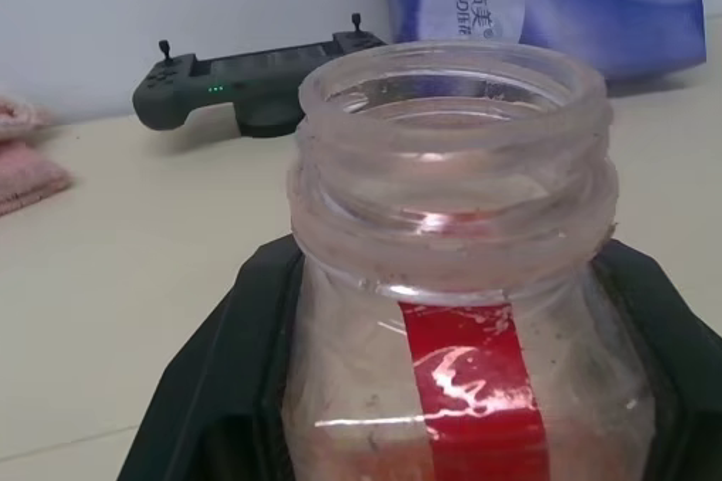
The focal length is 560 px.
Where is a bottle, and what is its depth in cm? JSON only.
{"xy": [468, 395], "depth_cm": 6.2}
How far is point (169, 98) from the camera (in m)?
0.406
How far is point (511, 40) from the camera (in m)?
0.415
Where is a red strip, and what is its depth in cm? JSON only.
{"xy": [484, 420], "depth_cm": 6.1}
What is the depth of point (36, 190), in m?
0.390
